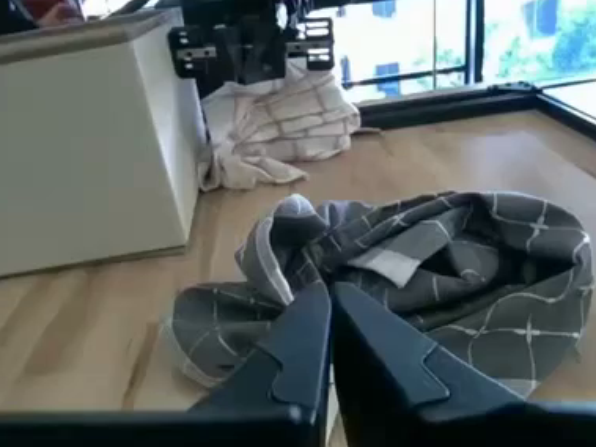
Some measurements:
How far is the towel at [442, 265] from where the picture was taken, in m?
Close to 0.325 metres.
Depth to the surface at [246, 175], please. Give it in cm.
It's roughly 61.9 centimetres from the lens.
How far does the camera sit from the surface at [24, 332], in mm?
412 millimetres from the camera.
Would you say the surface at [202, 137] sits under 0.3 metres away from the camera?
No
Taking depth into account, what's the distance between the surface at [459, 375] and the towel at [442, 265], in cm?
They're about 26.8 centimetres apart.
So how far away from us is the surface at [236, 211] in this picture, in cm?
Looks like 56.1 centimetres.
